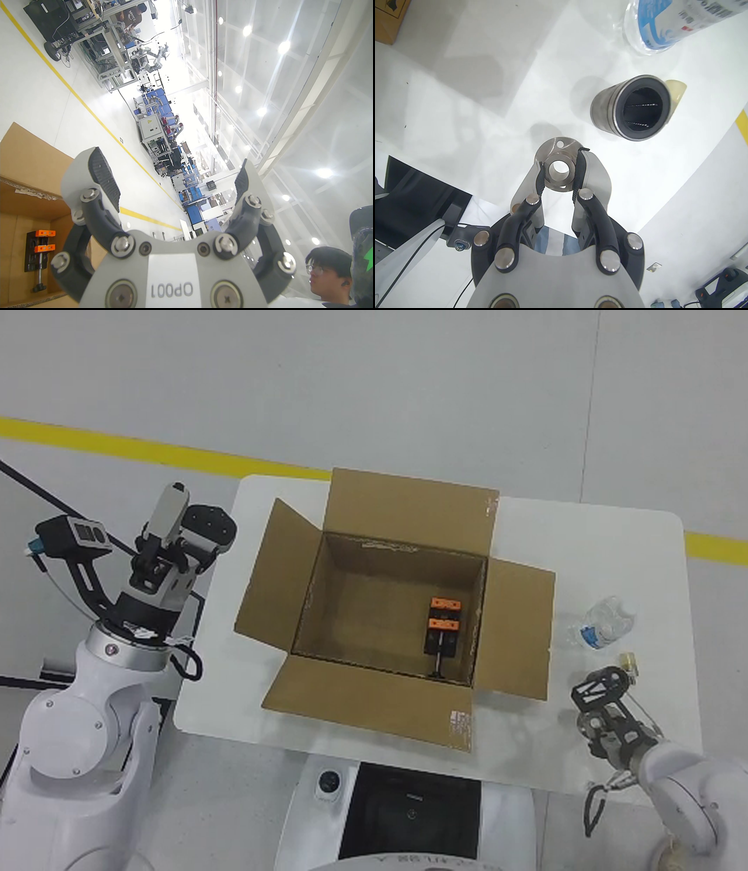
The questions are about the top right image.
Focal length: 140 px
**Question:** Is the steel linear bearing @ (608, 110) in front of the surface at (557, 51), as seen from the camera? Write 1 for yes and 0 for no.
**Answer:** 1

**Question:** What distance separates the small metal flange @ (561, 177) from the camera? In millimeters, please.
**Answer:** Approximately 125mm.

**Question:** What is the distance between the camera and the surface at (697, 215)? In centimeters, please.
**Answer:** Approximately 106.5cm.

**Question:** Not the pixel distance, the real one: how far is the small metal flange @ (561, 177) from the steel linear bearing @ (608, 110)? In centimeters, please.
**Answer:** Approximately 7.1cm.

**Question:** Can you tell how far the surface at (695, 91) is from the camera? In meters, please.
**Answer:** Approximately 0.174m.

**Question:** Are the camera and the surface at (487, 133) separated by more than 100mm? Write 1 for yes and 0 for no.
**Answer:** 1

